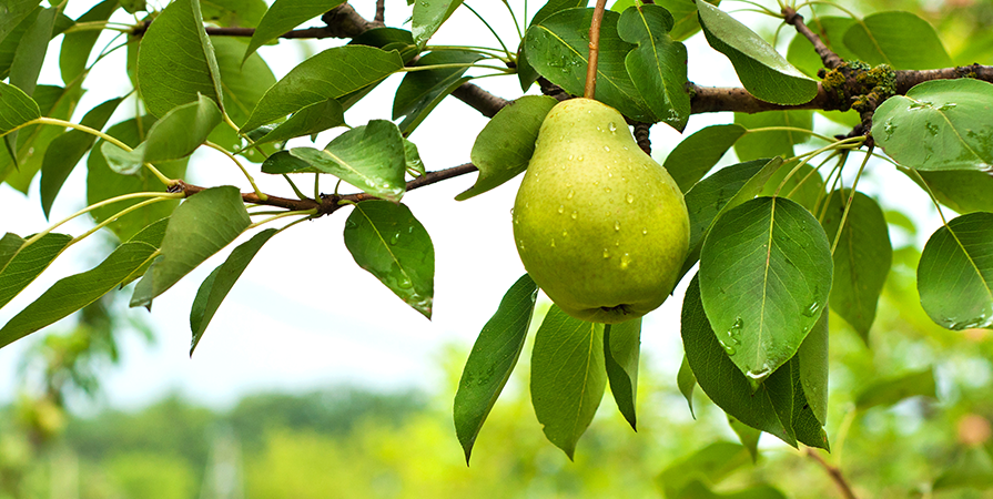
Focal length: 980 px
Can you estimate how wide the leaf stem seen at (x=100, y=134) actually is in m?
0.002 meters
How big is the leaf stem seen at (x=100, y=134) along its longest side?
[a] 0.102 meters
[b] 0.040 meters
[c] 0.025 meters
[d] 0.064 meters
d
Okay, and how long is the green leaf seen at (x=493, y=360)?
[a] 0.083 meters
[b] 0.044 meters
a
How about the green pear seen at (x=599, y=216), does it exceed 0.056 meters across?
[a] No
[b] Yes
b
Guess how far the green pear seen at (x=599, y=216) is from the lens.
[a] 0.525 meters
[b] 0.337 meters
b
